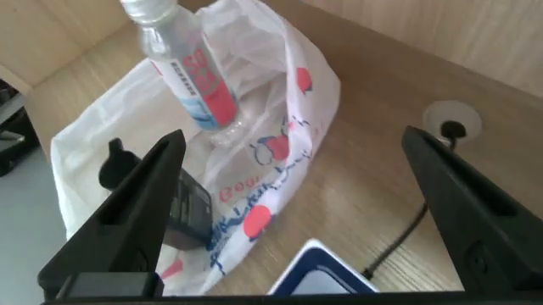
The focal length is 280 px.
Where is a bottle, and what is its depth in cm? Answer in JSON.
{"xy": [172, 39], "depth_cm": 22.1}
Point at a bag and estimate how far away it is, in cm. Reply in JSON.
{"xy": [257, 47], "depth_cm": 30.5}
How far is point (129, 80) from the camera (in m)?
0.31
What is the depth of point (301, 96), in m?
0.24
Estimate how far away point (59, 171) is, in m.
0.28
